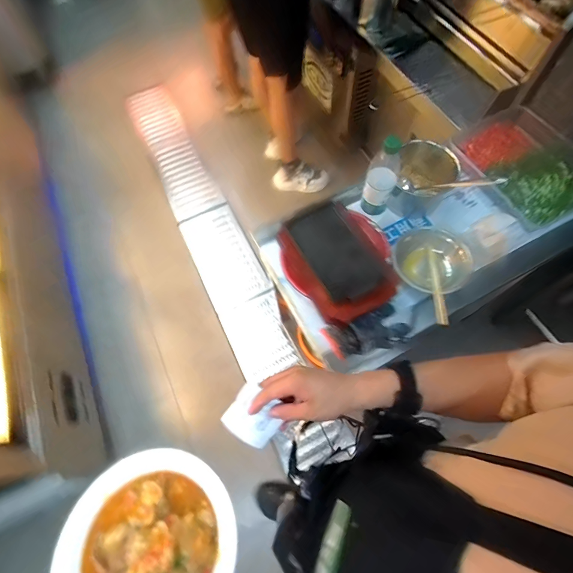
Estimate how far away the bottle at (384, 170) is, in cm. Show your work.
Endpoints: (396, 135), (369, 214)
True size ≈ 17.5 cm
Apparent size = sqrt((396 - 369)^2 + (214 - 135)^2) = 83 px
Focal length ≈ 330 px
Distance from the camera = focal length * true size / apparent size = 330 * 17.5 / 83 = 69.6 cm
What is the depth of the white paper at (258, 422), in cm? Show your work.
Endpoints: (279, 400), (246, 444)
True size ≈ 7.4 cm
Apparent size = sqrt((279 - 246)^2 + (444 - 400)^2) = 55 px
Distance from the camera = focal length * true size / apparent size = 330 * 7.4 / 55 = 44.4 cm
